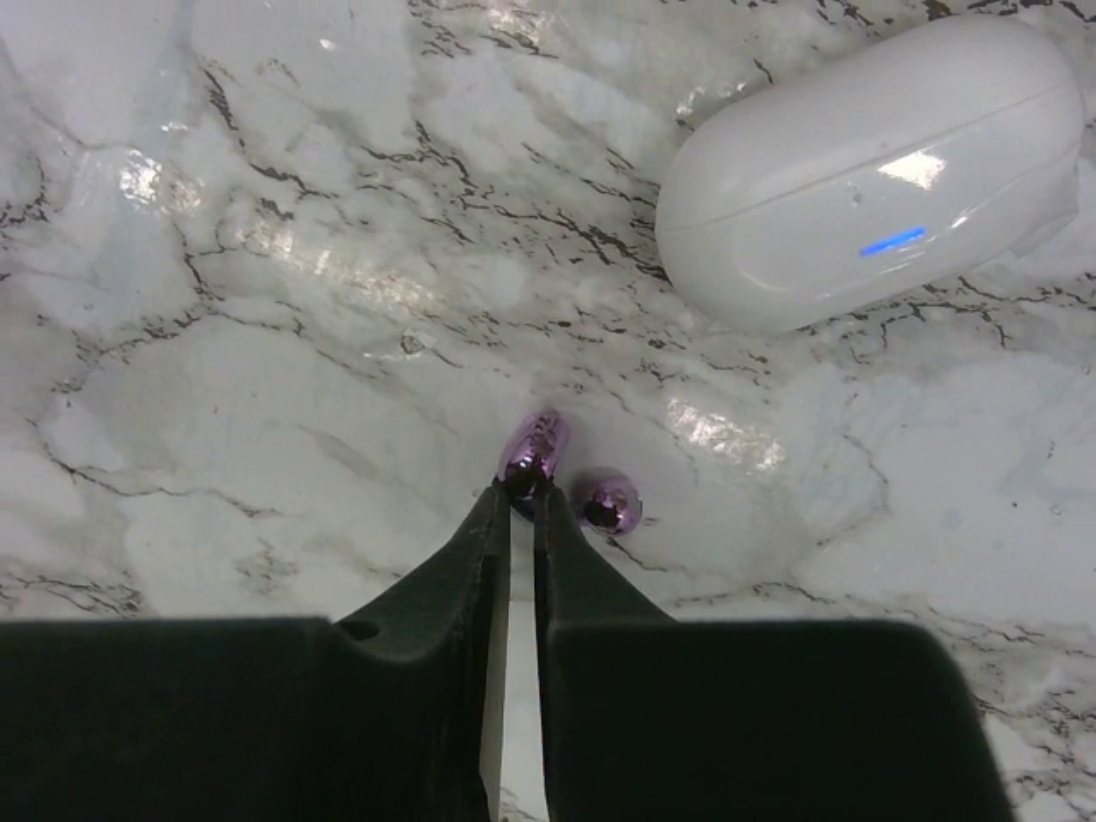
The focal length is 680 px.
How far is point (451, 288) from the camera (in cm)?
13.7
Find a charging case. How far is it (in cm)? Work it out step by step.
Location: (869, 178)
Endpoints: (833, 64), (908, 287)
Span in the image = sqrt((908 - 833)^2 + (287 - 64)^2) = 235 px
Physical span: about 3.7 cm
Distance = focal length * physical span / span in the image = 680 * 3.7 / 235 = 10.7 cm
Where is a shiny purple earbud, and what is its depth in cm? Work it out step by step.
Location: (607, 500)
Endpoints: (607, 470), (607, 533)
Span in the image = 533 - 470 = 63 px
Physical span: about 1.4 cm
Distance = focal length * physical span / span in the image = 680 * 1.4 / 63 = 15.1 cm
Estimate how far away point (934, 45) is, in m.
0.100
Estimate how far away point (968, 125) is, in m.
0.098
